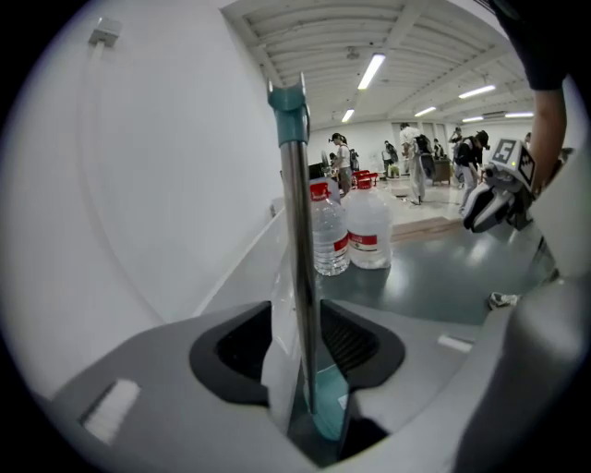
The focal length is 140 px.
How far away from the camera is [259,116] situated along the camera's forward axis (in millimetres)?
991

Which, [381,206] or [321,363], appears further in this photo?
[381,206]

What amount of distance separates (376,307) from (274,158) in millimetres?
1390

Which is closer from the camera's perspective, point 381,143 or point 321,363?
point 321,363

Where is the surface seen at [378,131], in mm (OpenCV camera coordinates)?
(3174, -4004, 4235)

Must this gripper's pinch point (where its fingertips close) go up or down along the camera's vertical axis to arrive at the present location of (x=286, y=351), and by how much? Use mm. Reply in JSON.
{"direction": "down", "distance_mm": 338}

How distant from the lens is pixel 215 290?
0.567 feet

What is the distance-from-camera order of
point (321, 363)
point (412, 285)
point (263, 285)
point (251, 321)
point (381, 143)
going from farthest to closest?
point (381, 143) → point (412, 285) → point (321, 363) → point (263, 285) → point (251, 321)

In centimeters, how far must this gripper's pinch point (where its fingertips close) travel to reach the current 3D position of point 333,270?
75.5

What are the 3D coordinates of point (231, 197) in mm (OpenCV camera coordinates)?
(-273, -158, 547)

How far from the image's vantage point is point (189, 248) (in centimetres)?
33.3

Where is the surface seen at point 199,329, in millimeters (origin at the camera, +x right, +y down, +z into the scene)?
(-53, 52, 59)

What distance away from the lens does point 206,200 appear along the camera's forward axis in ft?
1.36

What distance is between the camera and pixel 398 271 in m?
0.70

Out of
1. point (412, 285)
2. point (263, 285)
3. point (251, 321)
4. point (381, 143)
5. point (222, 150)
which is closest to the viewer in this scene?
point (251, 321)

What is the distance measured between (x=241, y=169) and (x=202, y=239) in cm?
43.7

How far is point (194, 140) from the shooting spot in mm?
361

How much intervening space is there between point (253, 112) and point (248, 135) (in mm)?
337

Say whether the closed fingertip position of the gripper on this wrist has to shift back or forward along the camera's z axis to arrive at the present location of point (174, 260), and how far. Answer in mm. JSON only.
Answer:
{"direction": "forward", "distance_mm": 173}

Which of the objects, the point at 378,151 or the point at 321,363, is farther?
the point at 378,151

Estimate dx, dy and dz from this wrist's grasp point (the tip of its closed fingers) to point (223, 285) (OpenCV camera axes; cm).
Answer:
(-11.6, 2.1, 7.6)

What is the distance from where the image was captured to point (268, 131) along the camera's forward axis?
1166 mm

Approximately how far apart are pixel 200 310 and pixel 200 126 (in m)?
0.60

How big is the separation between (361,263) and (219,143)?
964 mm

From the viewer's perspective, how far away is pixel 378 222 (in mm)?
639

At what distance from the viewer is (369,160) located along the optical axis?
4672 millimetres

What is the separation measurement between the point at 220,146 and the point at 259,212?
39.3 centimetres
